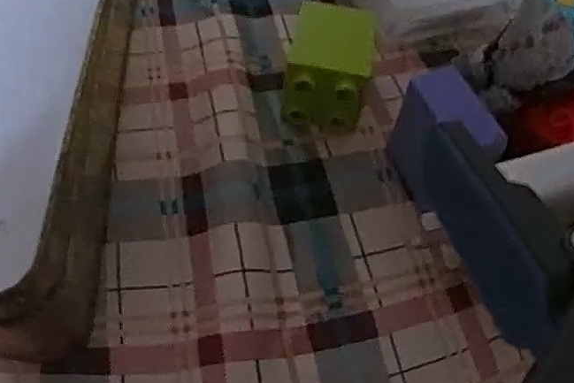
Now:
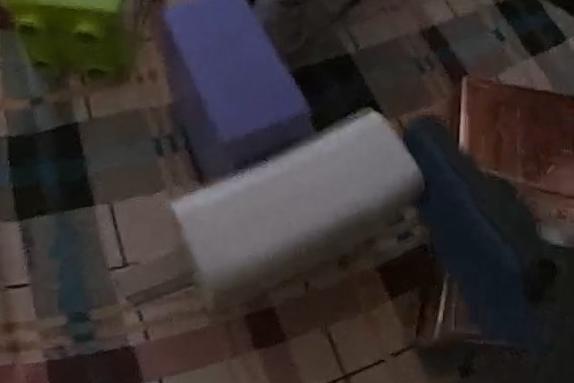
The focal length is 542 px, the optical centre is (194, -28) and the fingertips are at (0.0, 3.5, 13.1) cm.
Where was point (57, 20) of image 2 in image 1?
[322, 81]
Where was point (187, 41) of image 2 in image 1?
[433, 102]
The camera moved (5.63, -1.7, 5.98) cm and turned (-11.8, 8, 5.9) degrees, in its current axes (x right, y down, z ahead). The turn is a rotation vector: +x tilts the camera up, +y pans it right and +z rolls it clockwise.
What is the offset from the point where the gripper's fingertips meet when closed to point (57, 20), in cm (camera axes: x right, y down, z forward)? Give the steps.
Same point in image 1: (322, 81)
Lens distortion: small
Without the rotation = (322, 81) rotated by (11.8, -8, -5.9) degrees = (247, -43)
Shift in x = 247 - 57 = 190 px
Pixels from centre = 247 - 194 = 53 px
Depth = (focal length * move right - pixels from centre * move ahead) / shift = (542 * 5.63 - 53 * 5.98) / 190 = (3051.46 - 316.94) / 190 = 2734.52 / 190 = 14.4 cm
Right of the camera = (x - centre x) * depth / focal length = (57 - 194) * 14.4 / 542 = -3.6 cm
Down from the camera = (y - centre y) * depth / focal length = (20 - (-28)) * 14.4 / 542 = 1.3 cm
Offset = (right, down, depth) - fingertips = (-3.6, 1.3, 14.4) - (0.0, 3.5, 13.1) = (-3.6, -2.2, 1.3) cm
Between the fingers? no
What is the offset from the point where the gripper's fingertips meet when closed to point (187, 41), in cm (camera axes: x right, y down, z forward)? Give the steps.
Same point in image 1: (433, 102)
Lens distortion: too large to triangulate
Depth by eye ~ 11.6 cm
Right of the camera = (x - centre x) * depth / focal length = (187 - 194) * 11.6 / 542 = -0.1 cm
Down from the camera = (y - centre y) * depth / focal length = (41 - (-28)) * 11.6 / 542 = 1.5 cm
Offset = (right, down, depth) - fingertips = (-0.1, 1.5, 11.6) - (0.0, 3.5, 13.1) = (-0.1, -2.0, -1.5) cm
Between the fingers? no
